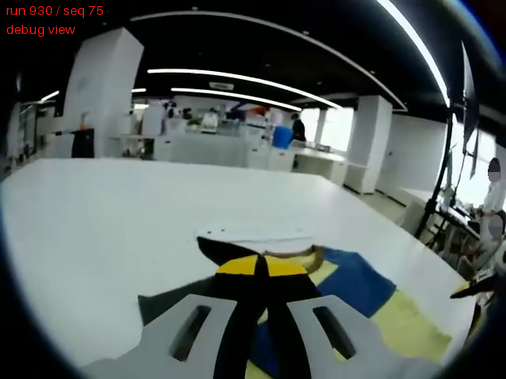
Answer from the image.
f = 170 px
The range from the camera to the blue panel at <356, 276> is 26.4 centimetres.
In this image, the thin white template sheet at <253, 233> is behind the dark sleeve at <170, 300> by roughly 20.9 centimetres.
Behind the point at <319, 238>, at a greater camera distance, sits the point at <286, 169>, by 210.7 centimetres.
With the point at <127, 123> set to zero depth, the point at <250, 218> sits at -119.2 centimetres.
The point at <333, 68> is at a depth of 268.8 centimetres.
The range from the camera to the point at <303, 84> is 431.7 centimetres.
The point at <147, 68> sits 317.2 centimetres from the camera.
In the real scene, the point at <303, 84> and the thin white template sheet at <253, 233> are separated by 526.7 centimetres, point to point.
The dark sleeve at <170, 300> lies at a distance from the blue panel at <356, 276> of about 33.7 centimetres.
